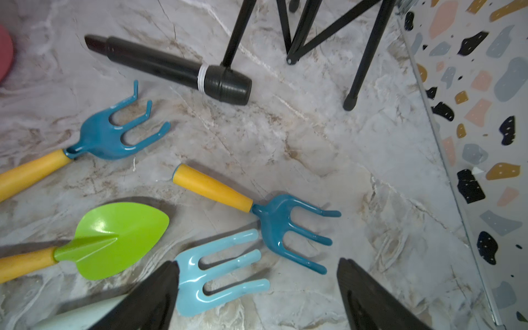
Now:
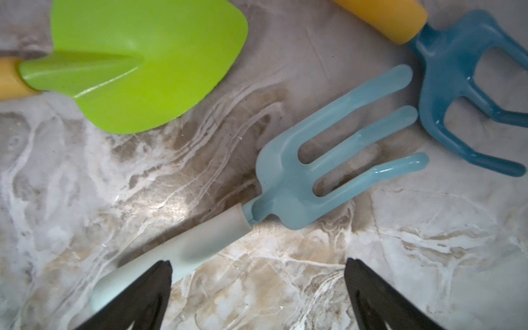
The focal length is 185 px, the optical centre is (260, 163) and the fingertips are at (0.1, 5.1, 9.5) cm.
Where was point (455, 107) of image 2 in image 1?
[289, 235]
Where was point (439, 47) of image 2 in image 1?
[269, 209]
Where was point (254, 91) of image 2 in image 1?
[176, 243]
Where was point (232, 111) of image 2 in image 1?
[164, 256]
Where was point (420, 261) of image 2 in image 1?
out of view
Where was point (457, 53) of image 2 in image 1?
[279, 211]
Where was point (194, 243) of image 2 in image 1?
out of view
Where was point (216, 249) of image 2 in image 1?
out of view
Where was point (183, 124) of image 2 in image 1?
[134, 268]
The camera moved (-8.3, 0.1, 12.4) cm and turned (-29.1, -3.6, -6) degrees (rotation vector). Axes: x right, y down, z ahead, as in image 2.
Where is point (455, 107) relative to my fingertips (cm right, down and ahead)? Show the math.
Same point in image 1: (289, 235)
Lens distortion: small
Without the rotation = (289, 235) rotated by (29.1, 3.6, 6) degrees = (297, 141)
Disparity in x = 297 − 455 = -158 px
Pixels from centre = 297 − 260 = 37 px
Depth = (focal length × move right − pixels from centre × move ahead) ÷ disparity = (185 × (-8.3) − 37 × 12.4) ÷ (-158) = (-1535.5 − 458.8) ÷ (-158) = -1994.3 ÷ (-158) = 12.6 cm
Right of the camera ≈ 13.3 cm
Down from the camera ≈ -3.6 cm
From the fingertips = (right, down, depth) − fingertips = (13.3, -3.6, 12.6) − (0.1, 5.1, 9.5) = (13.2, -8.7, 3.1) cm
Between the fingers? no
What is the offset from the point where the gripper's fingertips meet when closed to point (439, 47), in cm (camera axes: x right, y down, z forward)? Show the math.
Same point in image 1: (269, 209)
Lens distortion: small
Without the rotation = (269, 209) rotated by (29.1, 3.6, 6) degrees = (281, 114)
Disparity in x = 281 − 439 = -158 px
Pixels from centre = 281 − 260 = 21 px
Depth = (focal length × move right − pixels from centre × move ahead) ÷ disparity = (185 × (-8.3) − 21 × 12.4) ÷ (-158) = (-1535.5 − 260.4) ÷ (-158) = -1795.9 ÷ (-158) = 11.4 cm
Right of the camera ≈ 11.1 cm
Down from the camera ≈ -6.7 cm
From the fingertips = (right, down, depth) − fingertips = (11.1, -6.7, 11.4) − (0.1, 5.1, 9.5) = (11.0, -11.8, 1.9) cm
Between the fingers? no
